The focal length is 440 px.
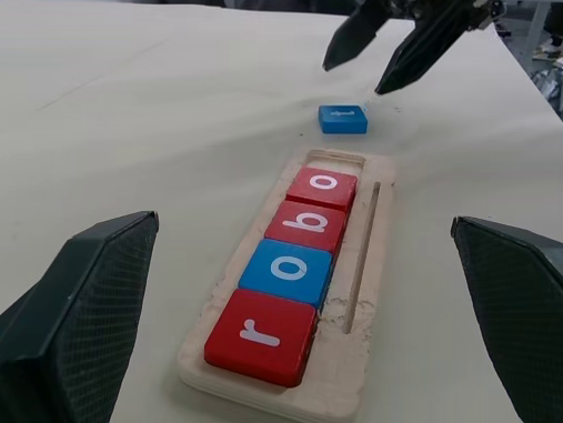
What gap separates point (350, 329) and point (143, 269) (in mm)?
88

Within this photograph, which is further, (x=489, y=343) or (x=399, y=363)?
(x=399, y=363)

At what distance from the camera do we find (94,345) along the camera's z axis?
0.067 meters

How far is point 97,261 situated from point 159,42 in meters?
0.506

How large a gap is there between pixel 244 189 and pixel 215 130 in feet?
0.267

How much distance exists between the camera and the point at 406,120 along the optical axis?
0.326 m

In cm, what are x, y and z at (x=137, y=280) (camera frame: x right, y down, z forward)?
(-2.8, 1.4, 8.6)

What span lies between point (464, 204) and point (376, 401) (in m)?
0.134

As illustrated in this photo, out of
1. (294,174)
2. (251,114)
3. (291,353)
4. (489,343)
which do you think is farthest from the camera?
(251,114)

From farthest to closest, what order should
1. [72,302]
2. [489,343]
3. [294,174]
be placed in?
[294,174], [489,343], [72,302]

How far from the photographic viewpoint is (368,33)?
0.333m

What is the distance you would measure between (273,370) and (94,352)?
7.6 centimetres

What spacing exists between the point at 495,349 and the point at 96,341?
70mm

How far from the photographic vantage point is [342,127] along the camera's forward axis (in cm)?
30.4

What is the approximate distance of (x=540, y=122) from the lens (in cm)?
32.9

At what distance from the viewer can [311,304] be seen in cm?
15.5

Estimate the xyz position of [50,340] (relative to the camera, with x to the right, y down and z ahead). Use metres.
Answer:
(-0.030, 0.017, 0.056)

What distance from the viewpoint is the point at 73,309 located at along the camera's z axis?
0.200ft

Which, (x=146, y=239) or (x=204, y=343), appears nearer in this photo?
(x=146, y=239)

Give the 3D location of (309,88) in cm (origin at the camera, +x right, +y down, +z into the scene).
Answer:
(2.4, -10.8, 38.1)

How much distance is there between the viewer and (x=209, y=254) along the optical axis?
0.671 ft

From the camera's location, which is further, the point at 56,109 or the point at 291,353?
the point at 56,109

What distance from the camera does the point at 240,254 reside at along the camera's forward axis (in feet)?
0.618
